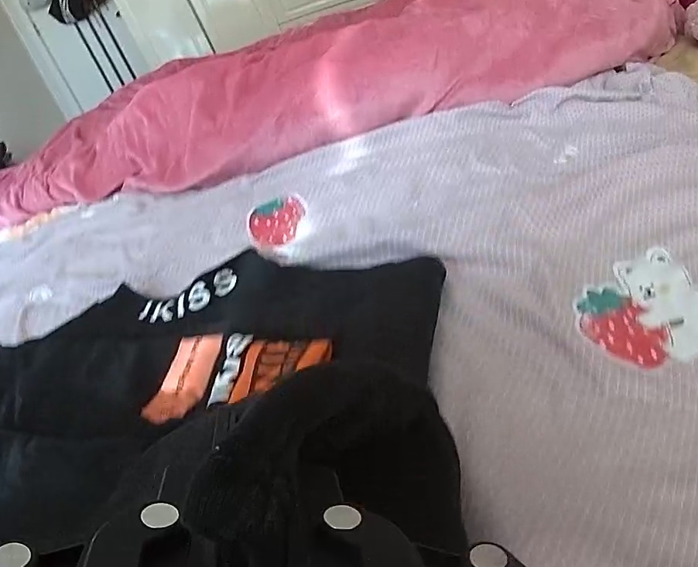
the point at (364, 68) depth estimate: 19.0 inches
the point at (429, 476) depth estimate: 5.6 inches
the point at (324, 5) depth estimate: 92.1 inches
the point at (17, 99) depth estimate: 98.3 inches
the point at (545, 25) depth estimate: 19.3 inches
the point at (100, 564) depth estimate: 2.2 inches
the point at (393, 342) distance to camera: 10.4 inches
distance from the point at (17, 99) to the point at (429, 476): 138.9 inches
